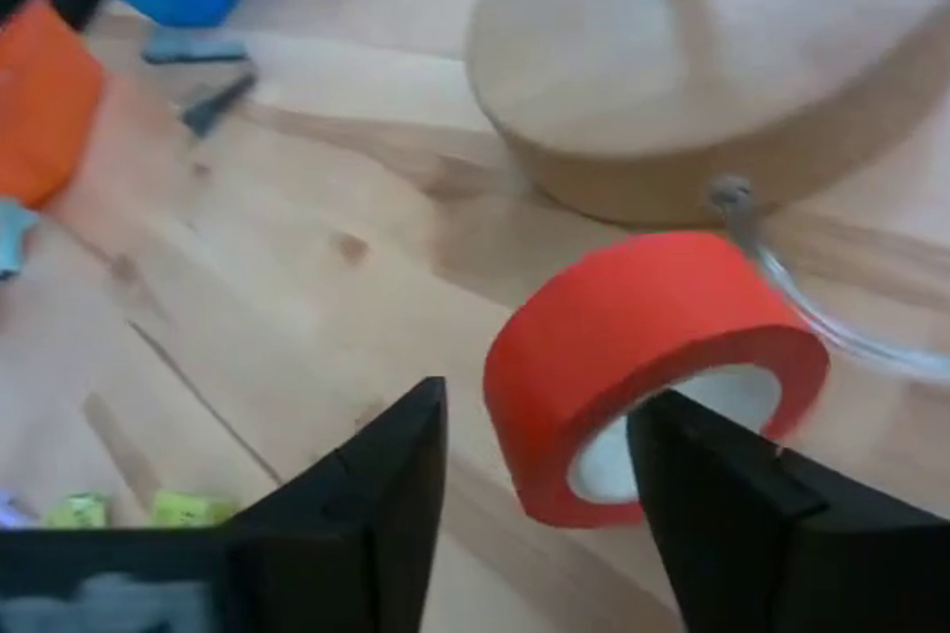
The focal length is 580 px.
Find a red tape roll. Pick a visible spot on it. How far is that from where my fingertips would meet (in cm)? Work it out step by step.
Where the fingertips would meet: at (549, 408), depth: about 10.9 cm
Red tape roll: at (649, 355), depth: about 8.6 cm
Ahead = object depth - fingertip depth = 8.6 - 10.9 = -2.3 cm
Right of the fingertips: about 1.3 cm
Down from the fingertips: about -1.2 cm
Total distance = sqrt(ahead^2 + right^2 + down^2) = sqrt((-2.3)^2 + 1.3^2 + (-1.2)^2) = 2.9 cm
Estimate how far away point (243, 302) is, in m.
0.247
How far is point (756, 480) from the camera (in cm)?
7.0
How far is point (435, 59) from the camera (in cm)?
25.4
